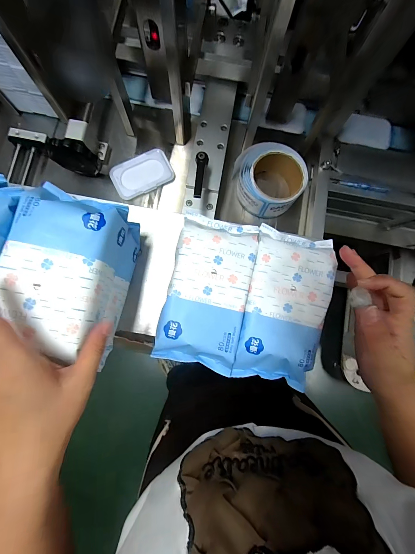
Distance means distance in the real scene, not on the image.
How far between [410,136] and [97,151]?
1.815ft

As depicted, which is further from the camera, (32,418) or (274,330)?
(274,330)

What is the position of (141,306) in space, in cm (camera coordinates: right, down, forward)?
(-9.4, 4.1, 37.3)

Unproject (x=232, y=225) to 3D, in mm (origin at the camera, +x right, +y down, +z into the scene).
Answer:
(33, -68, 350)

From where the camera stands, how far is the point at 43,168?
16.99 inches

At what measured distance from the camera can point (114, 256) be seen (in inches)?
11.38

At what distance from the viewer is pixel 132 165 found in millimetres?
436

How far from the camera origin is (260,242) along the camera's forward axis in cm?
32.6

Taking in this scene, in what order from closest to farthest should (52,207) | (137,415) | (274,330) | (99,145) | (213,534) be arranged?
1. (213,534)
2. (52,207)
3. (274,330)
4. (99,145)
5. (137,415)

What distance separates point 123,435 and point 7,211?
68.1 cm

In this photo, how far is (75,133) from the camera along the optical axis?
1.273ft

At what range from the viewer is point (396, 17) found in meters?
0.27

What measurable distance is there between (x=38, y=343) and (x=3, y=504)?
121 mm

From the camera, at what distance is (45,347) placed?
23.7cm

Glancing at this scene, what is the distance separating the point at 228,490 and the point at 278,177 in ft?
1.39

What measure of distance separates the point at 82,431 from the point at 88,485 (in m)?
0.12

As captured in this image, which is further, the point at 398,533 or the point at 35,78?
the point at 35,78

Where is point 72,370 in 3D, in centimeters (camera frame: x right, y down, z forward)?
(-11.7, 8.1, 22.9)

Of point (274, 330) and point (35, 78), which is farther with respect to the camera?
point (35, 78)

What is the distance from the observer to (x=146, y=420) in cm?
74.8

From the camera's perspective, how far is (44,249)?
0.25 metres

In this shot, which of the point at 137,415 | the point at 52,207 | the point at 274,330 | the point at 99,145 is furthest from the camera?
the point at 137,415

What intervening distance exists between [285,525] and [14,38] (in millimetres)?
555
